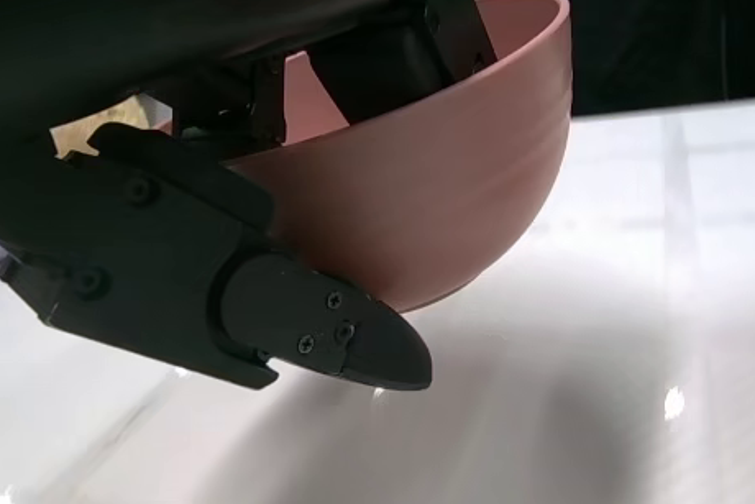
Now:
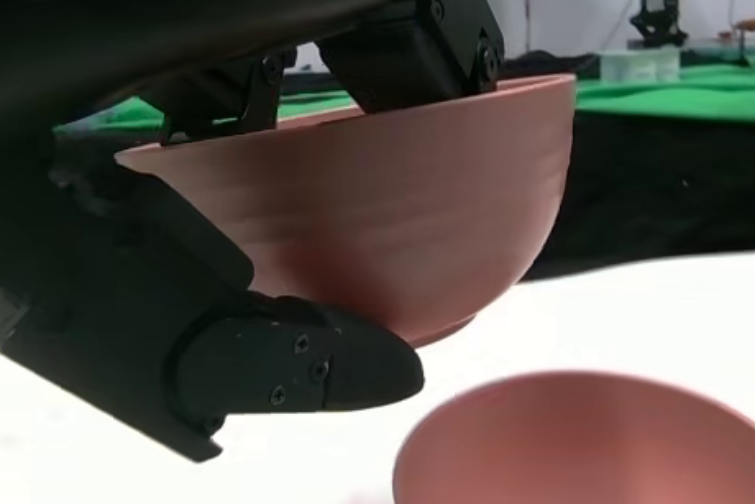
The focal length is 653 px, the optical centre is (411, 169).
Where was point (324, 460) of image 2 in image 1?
[636, 254]
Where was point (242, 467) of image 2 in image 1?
[541, 260]
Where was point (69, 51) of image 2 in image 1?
on the gripper
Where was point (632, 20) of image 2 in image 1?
out of view
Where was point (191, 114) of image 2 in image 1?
on the gripper
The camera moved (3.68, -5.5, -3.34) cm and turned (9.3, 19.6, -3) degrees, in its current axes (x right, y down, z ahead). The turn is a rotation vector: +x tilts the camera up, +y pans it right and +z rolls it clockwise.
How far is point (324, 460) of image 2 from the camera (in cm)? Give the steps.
Same point in image 1: (636, 254)
Lens distortion: small
Without the rotation = (636, 254) rotated by (-9.3, -19.6, 3) degrees = (400, 364)
Disparity in y = 364 - 460 = -96 px
Pixels from centre = 364 - 169 = 195 px
Depth = (focal length × move down - pixels from centre × move ahead) / disparity = (653 × (-5.5) - 195 × (-3.34)) / (-96) = (-3591.5 - (-651.3)) / (-96) = -2940.2 / (-96) = 30.6 cm
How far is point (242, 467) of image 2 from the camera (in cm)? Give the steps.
Same point in image 1: (541, 260)
Lens distortion: small
Without the rotation = (541, 260) rotated by (-9.3, -19.6, 3) degrees = (307, 372)
Disparity in y = 372 - 467 = -95 px
Pixels from centre = 372 - 169 = 203 px
Depth = (focal length × move down - pixels from centre × move ahead) / disparity = (653 × (-5.5) - 203 × (-3.34)) / (-95) = (-3591.5 - (-678.02)) / (-95) = -2913.48 / (-95) = 30.7 cm
